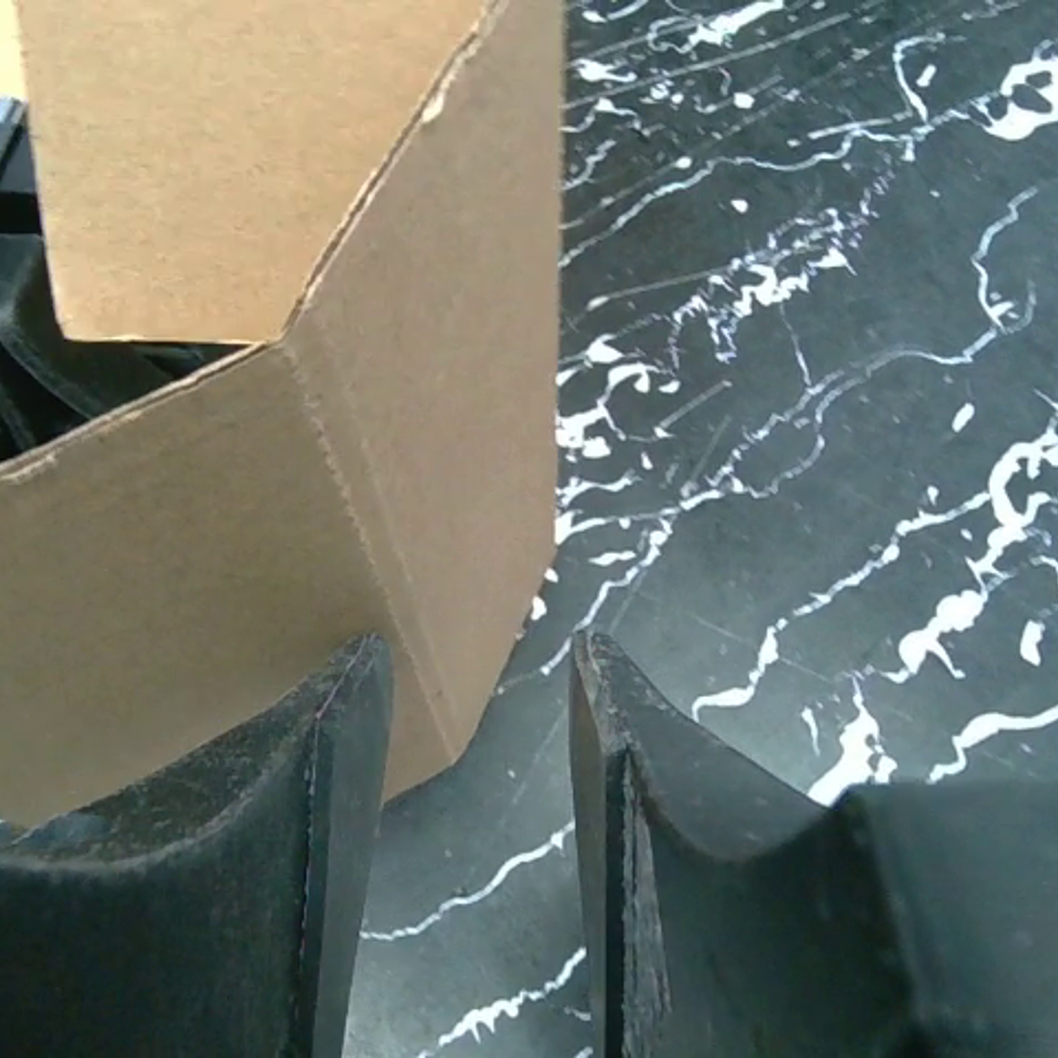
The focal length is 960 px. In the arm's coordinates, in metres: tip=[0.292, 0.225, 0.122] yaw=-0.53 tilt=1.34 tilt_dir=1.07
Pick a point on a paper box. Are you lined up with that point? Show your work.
Paper box: pixel (206, 530)
Where the gripper would land if it went straight down: (531, 794)
Offset right in the image: about -0.027 m
Offset up in the image: about 0.000 m
Image right, in the arm's axes = (cos(yaw), sin(yaw)) = (cos(-0.53), sin(-0.53)) = (0.863, -0.506)
Image up, in the arm's axes = (-sin(yaw), cos(yaw)) = (0.506, 0.863)
Move = offset right * image right + offset up * image up = -0.027 * (0.863, -0.506) + 0.000 * (0.506, 0.863) = (-0.023, 0.014) m
Target = tip + move = (0.292, 0.225) + (-0.023, 0.014) = (0.269, 0.239) m
Length of the move = sqrt((-0.023)^2 + 0.014^2) = 0.027 m
Lined up (within 0.02 m)? 0.027 >= 0.02, so no
